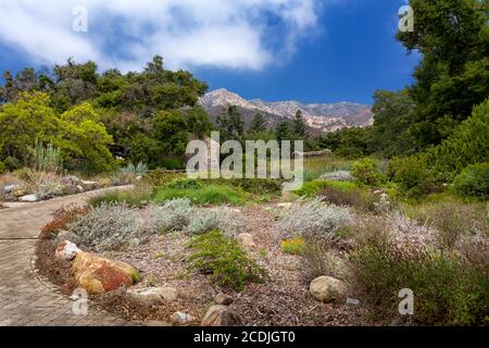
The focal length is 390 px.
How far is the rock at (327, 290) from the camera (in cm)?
371.6
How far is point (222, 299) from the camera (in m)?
3.55
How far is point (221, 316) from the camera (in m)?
3.08
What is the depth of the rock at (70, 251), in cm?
503.5
